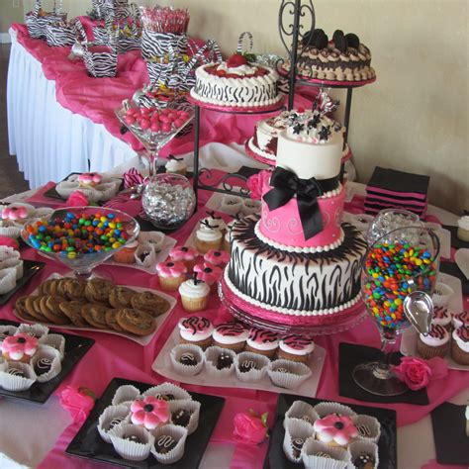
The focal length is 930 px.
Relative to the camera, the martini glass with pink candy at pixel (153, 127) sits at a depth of 7.9 feet.
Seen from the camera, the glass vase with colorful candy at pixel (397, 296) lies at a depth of 5.4 feet.
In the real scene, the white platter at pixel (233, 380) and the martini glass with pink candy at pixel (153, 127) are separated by 2.8 feet, point to point.
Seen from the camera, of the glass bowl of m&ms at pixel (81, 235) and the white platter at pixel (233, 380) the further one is the glass bowl of m&ms.
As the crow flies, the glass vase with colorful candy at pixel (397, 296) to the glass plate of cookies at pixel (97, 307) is 2.0 feet.
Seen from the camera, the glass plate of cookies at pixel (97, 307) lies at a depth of 6.2 feet.
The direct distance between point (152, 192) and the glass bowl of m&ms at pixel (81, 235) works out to 0.9 feet.
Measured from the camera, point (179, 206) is 7.5 feet away.
